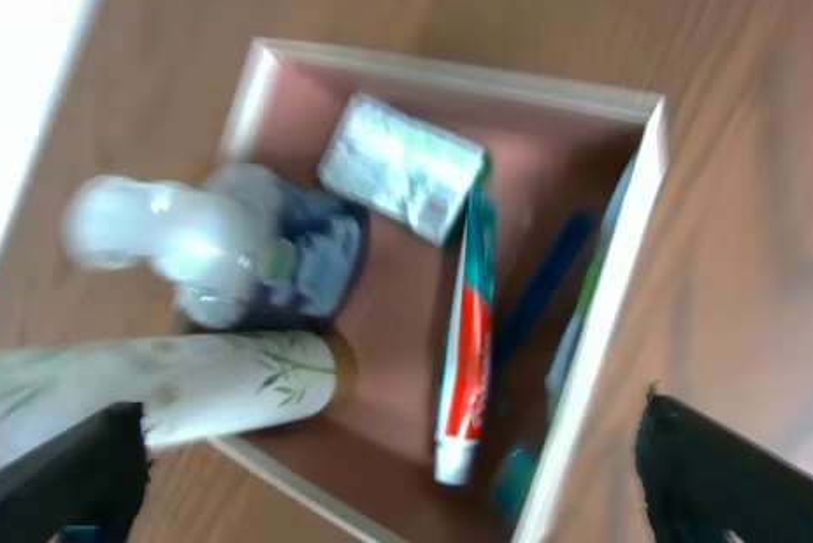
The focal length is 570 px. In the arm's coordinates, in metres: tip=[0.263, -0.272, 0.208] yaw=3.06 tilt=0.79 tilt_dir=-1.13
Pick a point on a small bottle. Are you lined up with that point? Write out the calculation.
Small bottle: at (253, 241)
Where the gripper would land if it went straight down: (570, 376)
Offset right in the image ≈ -0.118 m
Offset up in the image ≈ 0.059 m
Image right, in the arm's axes = (cos(yaw), sin(yaw)) = (cos(3.06), sin(3.06)) = (-0.997, 0.082)
Image up, in the arm's axes = (-sin(yaw), cos(yaw)) = (-0.082, -0.997)
Move = offset right * image right + offset up * image up = -0.118 * (-0.997, 0.082) + 0.059 * (-0.082, -0.997) = (0.113, -0.068) m
New position = tip + move = (0.263, -0.272) + (0.113, -0.068) = (0.376, -0.340) m
Length of the move = sqrt(0.113^2 + (-0.068)^2) = 0.132 m
Lined up (within 0.02 m)? 0.132 >= 0.02, so no
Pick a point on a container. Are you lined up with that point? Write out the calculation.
Container: at (576, 159)
Where the gripper would land if it went straight down: (570, 376)
Offset right in the image ≈ 0.010 m
Offset up in the image ≈ 0.109 m
Image right, in the arm's axes = (cos(yaw), sin(yaw)) = (cos(3.06), sin(3.06)) = (-0.997, 0.082)
Image up, in the arm's axes = (-sin(yaw), cos(yaw)) = (-0.082, -0.997)
Move = offset right * image right + offset up * image up = 0.010 * (-0.997, 0.082) + 0.109 * (-0.082, -0.997) = (-0.019, -0.108) m
New position = tip + move = (0.263, -0.272) + (-0.019, -0.108) = (0.244, -0.380) m
Length of the move = sqrt((-0.019)^2 + (-0.108)^2) = 0.110 m
Lined up (within 0.02 m)? 0.110 >= 0.02, so no
